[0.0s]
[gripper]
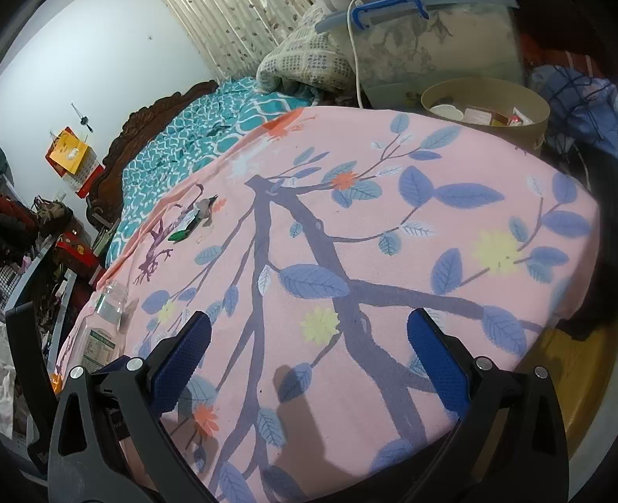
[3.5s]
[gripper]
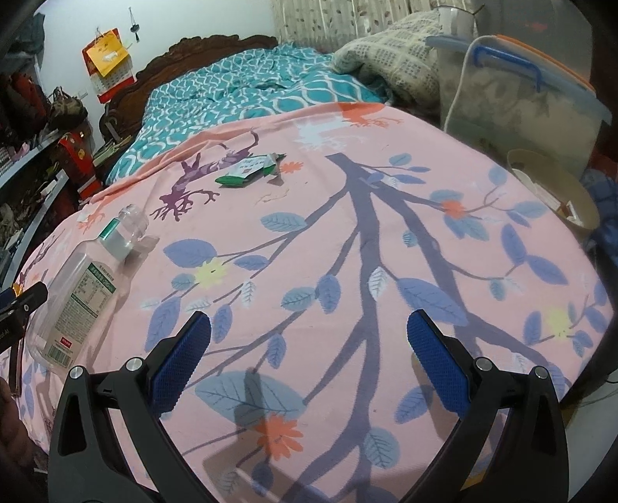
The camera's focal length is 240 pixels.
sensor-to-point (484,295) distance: 5.5 inches.
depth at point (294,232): 8.3 inches.
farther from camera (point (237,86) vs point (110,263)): Point (237,86).
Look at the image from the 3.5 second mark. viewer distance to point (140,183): 15.3 inches.
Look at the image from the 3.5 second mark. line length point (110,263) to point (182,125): 30.3 inches.
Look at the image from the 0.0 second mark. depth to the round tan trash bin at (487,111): 8.2 inches.
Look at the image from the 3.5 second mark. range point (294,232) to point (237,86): 53.1 inches.
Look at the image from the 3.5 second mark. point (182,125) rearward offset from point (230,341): 23.5 inches.
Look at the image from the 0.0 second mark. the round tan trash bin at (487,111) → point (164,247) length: 21.0 inches.
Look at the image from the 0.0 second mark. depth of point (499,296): 3.8 inches.
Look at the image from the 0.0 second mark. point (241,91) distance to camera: 60.4 inches.
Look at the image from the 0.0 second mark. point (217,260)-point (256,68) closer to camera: Point (217,260).
